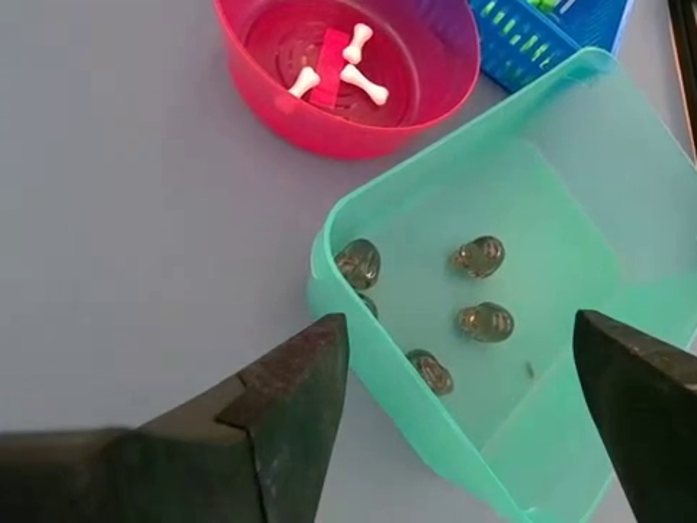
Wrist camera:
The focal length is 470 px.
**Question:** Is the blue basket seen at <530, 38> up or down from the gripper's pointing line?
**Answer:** up

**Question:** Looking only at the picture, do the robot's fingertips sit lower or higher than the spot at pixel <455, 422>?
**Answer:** higher

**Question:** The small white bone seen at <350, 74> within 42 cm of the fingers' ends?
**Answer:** yes

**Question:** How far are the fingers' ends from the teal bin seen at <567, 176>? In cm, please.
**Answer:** 20.0

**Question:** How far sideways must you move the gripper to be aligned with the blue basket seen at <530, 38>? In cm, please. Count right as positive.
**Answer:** +4.8

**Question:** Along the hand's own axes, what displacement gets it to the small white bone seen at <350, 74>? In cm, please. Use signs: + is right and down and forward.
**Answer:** -4.3, -6.0, +15.1

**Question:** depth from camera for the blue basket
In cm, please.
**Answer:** 24.2

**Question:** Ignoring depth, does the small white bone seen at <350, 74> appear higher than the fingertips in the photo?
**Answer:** yes

